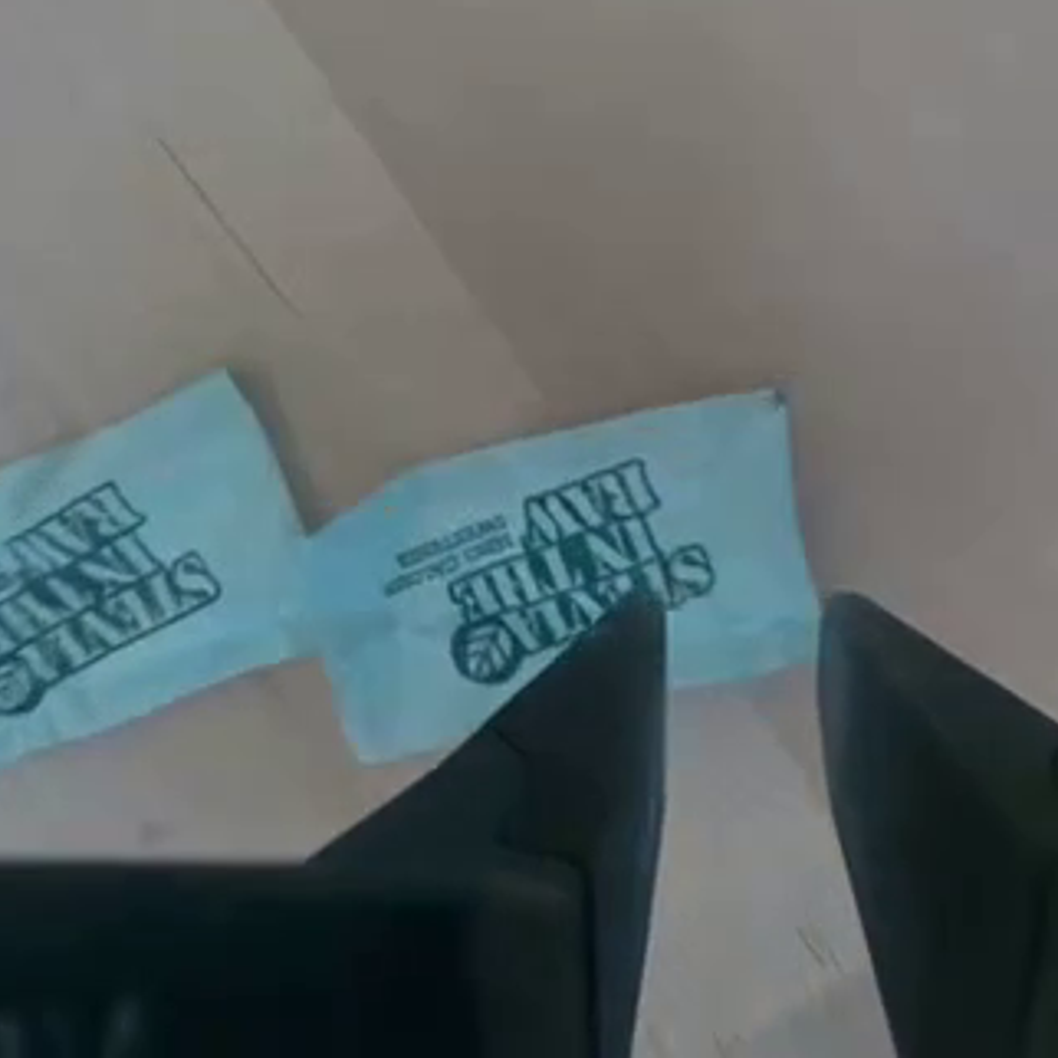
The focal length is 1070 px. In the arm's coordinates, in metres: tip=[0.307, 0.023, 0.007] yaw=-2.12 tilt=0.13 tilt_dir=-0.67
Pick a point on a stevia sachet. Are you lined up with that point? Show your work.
Stevia sachet: pixel (540, 570)
Going straight down, the gripper lands at: (728, 580)
Gap right in the image ≈ -0.022 m
Gap up in the image ≈ 0.002 m
Image right, in the arm's axes = (cos(yaw), sin(yaw)) = (cos(-2.12), sin(-2.12)) = (-0.522, -0.853)
Image up, in the arm's axes = (-sin(yaw), cos(yaw)) = (0.853, -0.522)
Move = gap right · image right + gap up · image up = -0.022 · (-0.522, -0.853) + 0.002 · (0.853, -0.522) = (0.013, 0.018) m
New position = tip + move = (0.307, 0.023) + (0.013, 0.018) = (0.320, 0.041) m
Length of the move = √(0.013² + 0.018²) = 0.022 m
Lined up (within 0.02 m)? 0.022 ≥ 0.02, so no
